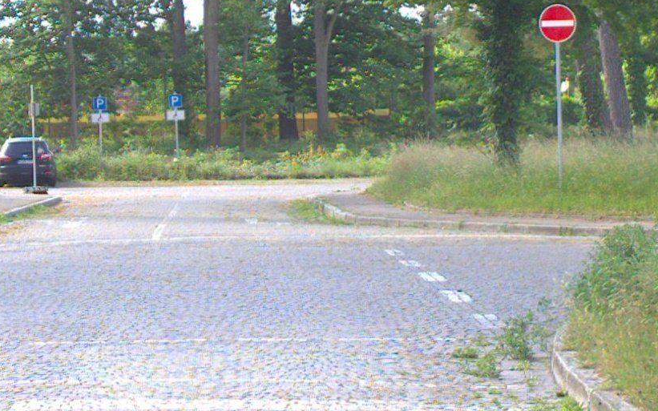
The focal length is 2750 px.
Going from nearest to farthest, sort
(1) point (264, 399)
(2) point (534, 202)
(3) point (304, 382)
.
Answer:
(1) point (264, 399), (3) point (304, 382), (2) point (534, 202)

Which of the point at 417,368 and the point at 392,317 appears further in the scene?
the point at 392,317

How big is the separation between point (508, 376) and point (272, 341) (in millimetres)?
2637

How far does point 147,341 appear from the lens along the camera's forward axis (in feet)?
62.9

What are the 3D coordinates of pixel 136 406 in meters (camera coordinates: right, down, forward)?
(-1.04, 1.08, 14.88)

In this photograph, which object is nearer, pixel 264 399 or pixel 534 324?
pixel 264 399

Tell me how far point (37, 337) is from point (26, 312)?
266 cm

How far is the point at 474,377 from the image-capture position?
55.5 feet

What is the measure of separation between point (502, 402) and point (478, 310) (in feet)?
22.1

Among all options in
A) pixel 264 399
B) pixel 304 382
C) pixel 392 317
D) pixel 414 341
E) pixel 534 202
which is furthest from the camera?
pixel 534 202

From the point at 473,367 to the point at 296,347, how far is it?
171cm

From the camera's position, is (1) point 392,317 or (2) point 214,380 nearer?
(2) point 214,380

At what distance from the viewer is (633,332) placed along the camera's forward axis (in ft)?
52.6

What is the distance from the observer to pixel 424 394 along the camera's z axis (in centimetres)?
1576

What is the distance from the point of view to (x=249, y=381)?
640 inches

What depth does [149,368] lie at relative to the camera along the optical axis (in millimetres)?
17124

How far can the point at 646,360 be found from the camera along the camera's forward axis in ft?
49.6

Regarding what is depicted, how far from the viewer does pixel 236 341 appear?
19.0m

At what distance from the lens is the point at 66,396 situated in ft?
50.5

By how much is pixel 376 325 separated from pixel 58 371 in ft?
13.4

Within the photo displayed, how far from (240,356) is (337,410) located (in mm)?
3423

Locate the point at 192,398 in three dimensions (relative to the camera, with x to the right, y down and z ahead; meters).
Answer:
(-0.76, 1.07, 15.39)

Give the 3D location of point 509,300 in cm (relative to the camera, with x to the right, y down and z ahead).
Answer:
(154, 81, 2353)
